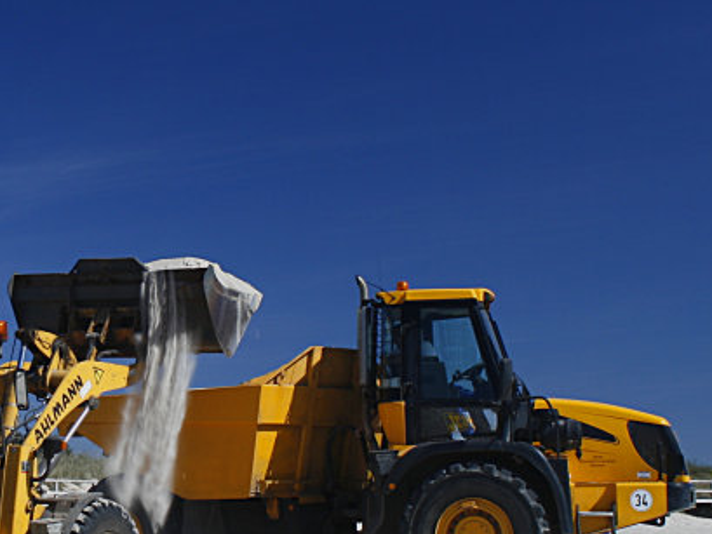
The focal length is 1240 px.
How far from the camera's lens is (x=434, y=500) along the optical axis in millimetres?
12829

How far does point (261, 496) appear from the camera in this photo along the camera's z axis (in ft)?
43.2

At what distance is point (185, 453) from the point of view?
13.1 meters

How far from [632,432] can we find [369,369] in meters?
2.78

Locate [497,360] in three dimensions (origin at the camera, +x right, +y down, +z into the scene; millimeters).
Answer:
(1441, 987, 13232)

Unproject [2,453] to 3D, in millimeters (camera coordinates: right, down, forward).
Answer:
(-3075, 1630, 10528)

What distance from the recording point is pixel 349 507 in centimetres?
1365

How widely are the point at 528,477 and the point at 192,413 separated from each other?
3537 mm

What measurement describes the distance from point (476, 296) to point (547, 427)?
5.02ft

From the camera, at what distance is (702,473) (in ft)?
153

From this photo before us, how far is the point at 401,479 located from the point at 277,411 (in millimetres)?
1470

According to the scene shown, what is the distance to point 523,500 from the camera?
12.6 meters

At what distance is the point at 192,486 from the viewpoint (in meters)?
13.1

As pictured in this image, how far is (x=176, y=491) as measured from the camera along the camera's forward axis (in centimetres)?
1316

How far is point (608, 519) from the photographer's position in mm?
13182

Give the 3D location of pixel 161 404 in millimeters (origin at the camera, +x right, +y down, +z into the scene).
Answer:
(-2039, 1448, 12903)

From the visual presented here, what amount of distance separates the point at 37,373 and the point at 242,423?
2453 mm

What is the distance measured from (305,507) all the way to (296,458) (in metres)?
0.60
